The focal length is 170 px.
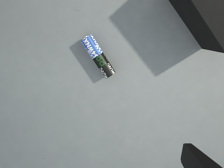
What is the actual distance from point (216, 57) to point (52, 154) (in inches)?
12.60

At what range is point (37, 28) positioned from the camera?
24.3 cm

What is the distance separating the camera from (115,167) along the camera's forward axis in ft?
1.036

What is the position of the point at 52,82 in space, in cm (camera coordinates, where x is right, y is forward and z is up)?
(-9.6, 26.8, 0.3)

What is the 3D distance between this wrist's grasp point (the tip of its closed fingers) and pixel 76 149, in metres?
0.231

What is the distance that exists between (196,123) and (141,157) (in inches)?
4.44

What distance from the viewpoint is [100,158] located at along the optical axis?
0.310 metres

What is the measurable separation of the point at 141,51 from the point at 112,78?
60 mm

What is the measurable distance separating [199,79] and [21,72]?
27.9cm

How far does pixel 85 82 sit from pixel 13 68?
0.377ft

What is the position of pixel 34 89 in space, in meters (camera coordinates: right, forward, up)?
(-0.127, 0.272, -0.009)

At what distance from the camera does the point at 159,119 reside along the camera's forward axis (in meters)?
0.284

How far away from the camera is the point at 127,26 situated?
24.1 centimetres

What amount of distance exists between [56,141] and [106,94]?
0.131 metres

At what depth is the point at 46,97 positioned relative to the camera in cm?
27.6

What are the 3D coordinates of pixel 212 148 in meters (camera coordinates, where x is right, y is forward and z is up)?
(0.176, 0.299, -0.114)

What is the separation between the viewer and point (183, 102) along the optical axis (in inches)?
10.79

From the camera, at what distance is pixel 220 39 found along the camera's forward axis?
0.627 feet

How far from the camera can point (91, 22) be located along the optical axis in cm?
24.0
